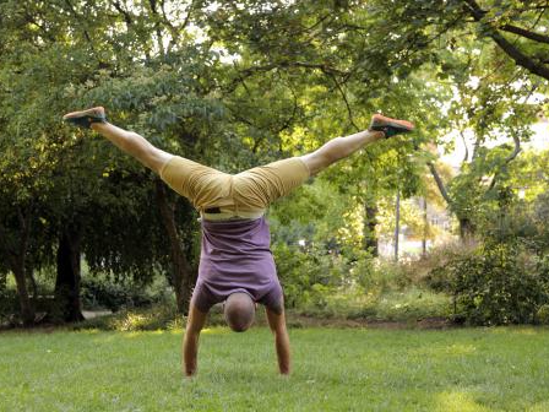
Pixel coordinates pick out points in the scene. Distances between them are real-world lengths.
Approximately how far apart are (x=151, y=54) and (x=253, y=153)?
3294 millimetres

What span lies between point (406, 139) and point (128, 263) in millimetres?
8691

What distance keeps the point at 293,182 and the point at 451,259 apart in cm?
941

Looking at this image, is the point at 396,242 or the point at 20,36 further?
the point at 396,242

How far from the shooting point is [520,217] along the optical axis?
581 inches

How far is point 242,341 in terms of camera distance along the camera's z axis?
39.6ft

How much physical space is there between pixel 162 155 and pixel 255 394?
2.35 m

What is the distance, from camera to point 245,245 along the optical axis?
6.68 meters

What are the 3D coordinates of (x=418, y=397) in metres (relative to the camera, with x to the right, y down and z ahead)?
(1.28, 1.71, 6.65)

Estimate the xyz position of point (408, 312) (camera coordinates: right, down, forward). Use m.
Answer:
(2.98, 2.35, 16.58)

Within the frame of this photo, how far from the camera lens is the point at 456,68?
44.7 feet

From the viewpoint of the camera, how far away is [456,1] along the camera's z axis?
33.3ft

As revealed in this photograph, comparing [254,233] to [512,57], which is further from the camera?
[512,57]

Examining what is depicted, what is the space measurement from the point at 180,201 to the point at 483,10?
413 inches

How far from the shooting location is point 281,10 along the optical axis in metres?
12.8

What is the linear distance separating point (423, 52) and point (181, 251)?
8601 millimetres

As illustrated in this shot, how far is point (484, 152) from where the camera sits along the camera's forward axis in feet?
72.9

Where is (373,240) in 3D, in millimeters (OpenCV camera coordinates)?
(4249, 1507, 32163)

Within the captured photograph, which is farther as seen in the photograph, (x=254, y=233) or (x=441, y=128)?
(x=441, y=128)

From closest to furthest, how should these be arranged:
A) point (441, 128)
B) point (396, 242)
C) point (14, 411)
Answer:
point (14, 411) → point (441, 128) → point (396, 242)

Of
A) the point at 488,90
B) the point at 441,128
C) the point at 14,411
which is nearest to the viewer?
the point at 14,411

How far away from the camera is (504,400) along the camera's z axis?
6.51m

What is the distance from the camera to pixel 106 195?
59.8 feet
